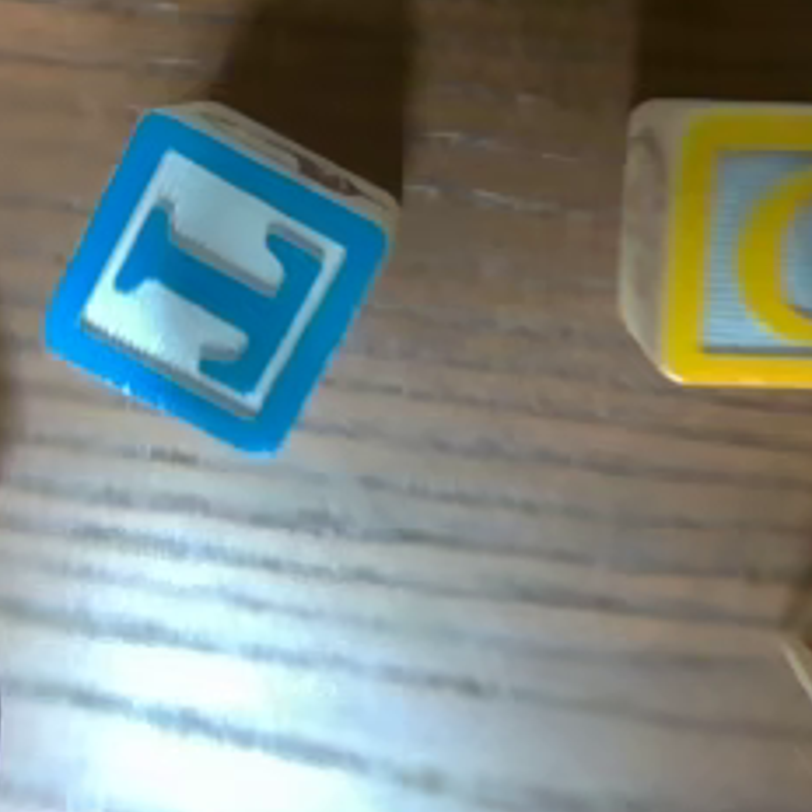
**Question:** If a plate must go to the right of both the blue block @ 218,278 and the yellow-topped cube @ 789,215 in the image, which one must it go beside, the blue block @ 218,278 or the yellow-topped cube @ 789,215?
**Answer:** the yellow-topped cube

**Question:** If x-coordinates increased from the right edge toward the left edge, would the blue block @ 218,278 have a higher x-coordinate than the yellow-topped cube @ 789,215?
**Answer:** yes

